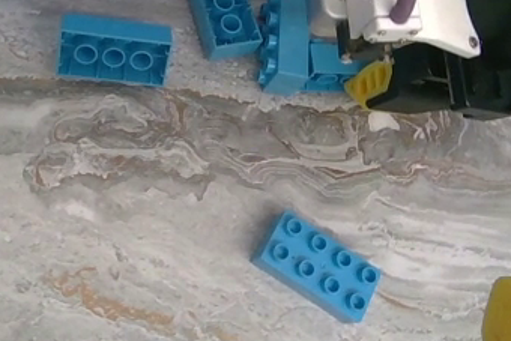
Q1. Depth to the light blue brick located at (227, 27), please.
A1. 37.0 cm.

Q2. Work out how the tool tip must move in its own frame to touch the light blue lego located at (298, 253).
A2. 5.9 cm to the right; 14.8 cm down; 18.3 cm forward.

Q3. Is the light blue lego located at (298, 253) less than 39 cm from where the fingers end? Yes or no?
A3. Yes.

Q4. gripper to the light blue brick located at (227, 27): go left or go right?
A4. Right.

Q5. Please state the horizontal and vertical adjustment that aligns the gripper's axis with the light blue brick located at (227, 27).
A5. 2.3 cm to the right; 5.4 cm down.

